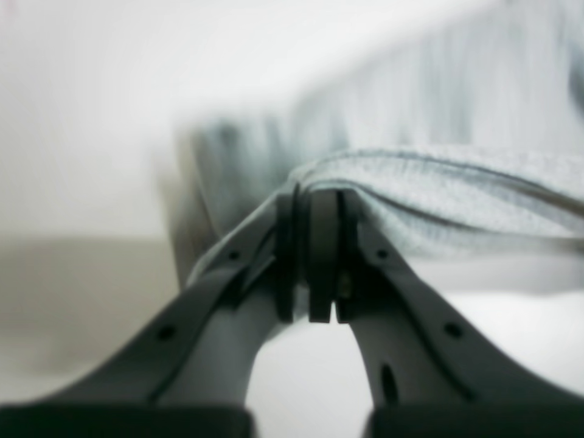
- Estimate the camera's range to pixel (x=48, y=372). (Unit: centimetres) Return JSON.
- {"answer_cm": 19.3}
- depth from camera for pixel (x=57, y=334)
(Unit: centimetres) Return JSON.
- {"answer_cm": 19.9}
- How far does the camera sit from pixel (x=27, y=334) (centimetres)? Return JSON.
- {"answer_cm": 19.8}
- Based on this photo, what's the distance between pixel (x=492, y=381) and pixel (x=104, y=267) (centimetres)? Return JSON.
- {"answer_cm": 22.0}
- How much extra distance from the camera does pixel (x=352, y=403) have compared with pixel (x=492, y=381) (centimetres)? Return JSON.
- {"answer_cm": 15.4}
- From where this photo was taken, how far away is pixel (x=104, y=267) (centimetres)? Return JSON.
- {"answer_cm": 21.3}
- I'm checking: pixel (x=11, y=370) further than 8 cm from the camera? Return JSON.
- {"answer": true}
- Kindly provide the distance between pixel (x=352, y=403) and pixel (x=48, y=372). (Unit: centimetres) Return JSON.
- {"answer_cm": 17.8}
